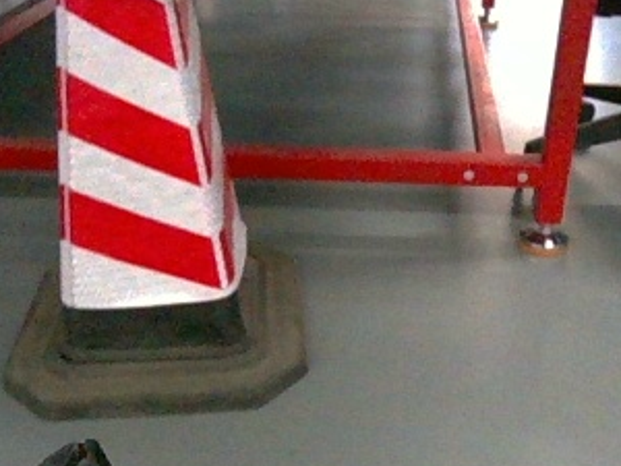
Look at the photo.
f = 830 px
The front-to-back separation from the surface at x=123, y=125 back to the surface at x=472, y=208 is 0.507m.
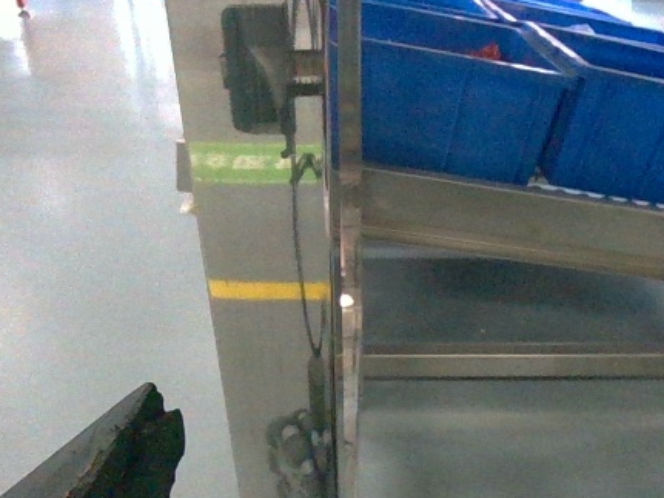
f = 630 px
The front-to-back separation from the surface at x=93, y=467 back to the surface at x=536, y=125 is 0.745m.
